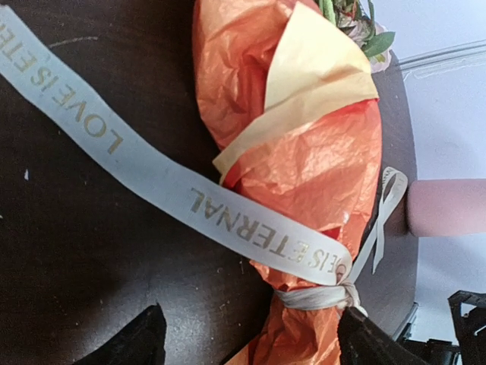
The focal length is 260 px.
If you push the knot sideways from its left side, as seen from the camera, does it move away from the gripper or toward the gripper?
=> away from the gripper
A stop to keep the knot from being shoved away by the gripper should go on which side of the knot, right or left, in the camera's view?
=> right
